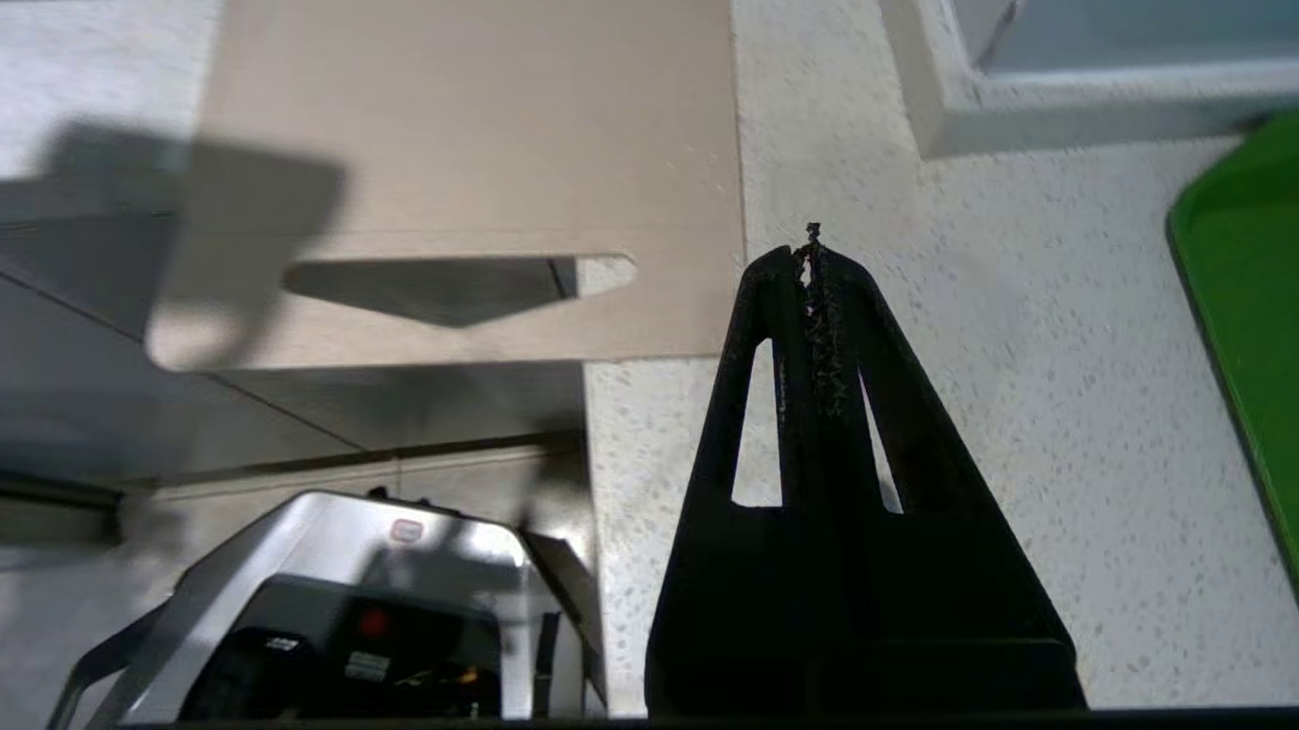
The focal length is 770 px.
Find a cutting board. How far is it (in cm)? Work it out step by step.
Location: (469, 96)
Edges: (202, 118), (734, 118)
Apparent span = 734 − 202 = 532 px
True span ≈ 24.3 cm
Depth = focal length × true span ÷ apparent span = 770 × 24.3 ÷ 532 = 35.2 cm
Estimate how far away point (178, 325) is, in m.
0.311
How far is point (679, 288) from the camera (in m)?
0.335
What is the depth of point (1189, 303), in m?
0.351
